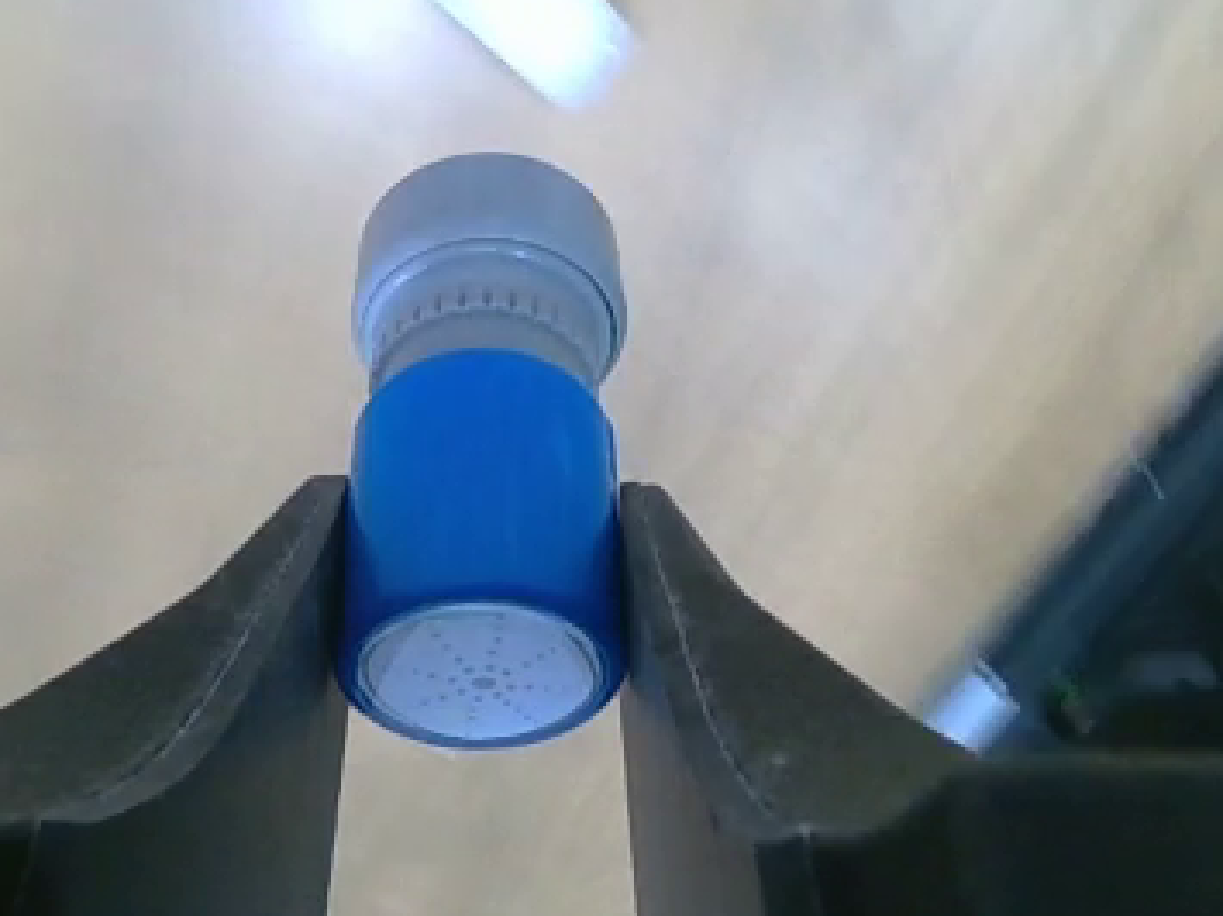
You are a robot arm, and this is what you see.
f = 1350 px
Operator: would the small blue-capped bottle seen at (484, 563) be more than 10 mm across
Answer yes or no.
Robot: Yes.
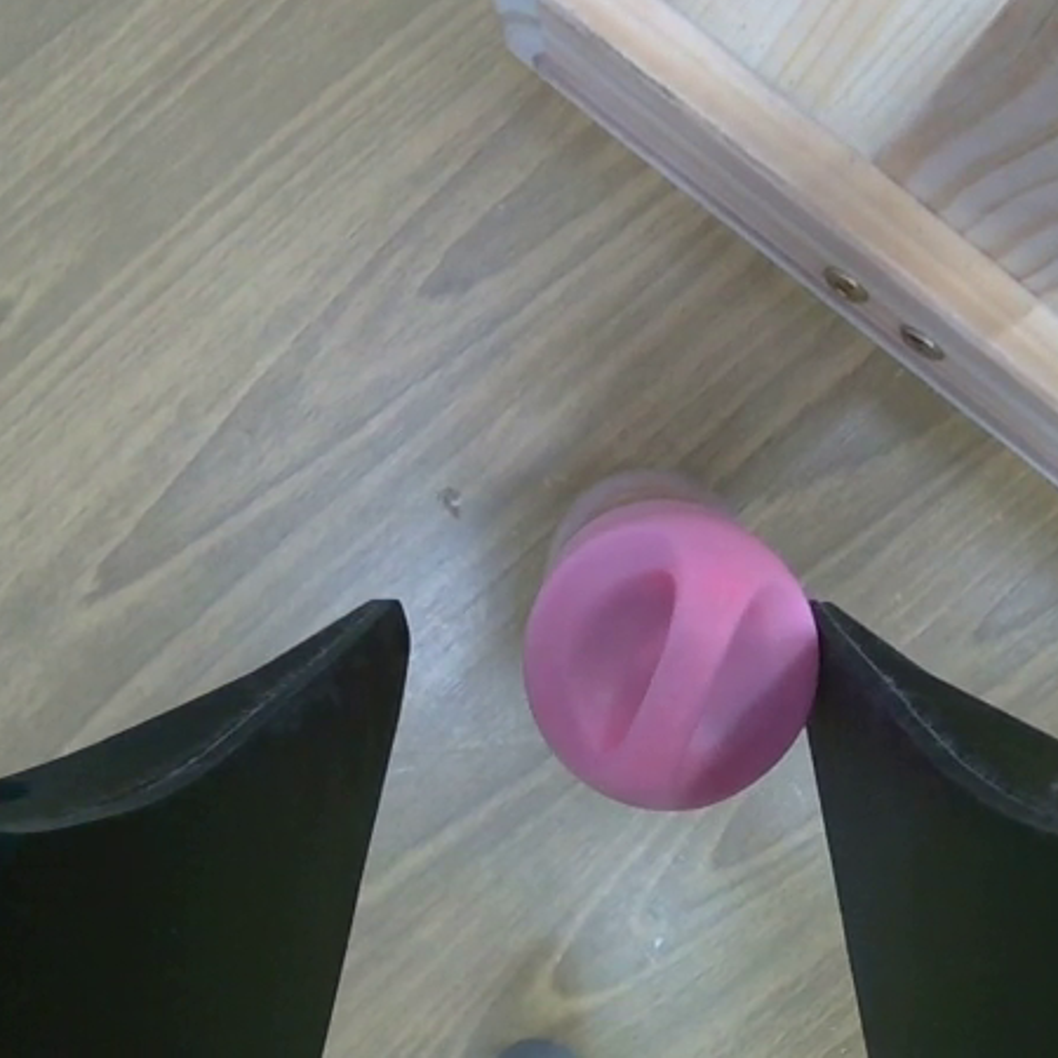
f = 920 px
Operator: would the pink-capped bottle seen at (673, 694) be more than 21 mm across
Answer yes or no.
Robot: Yes.
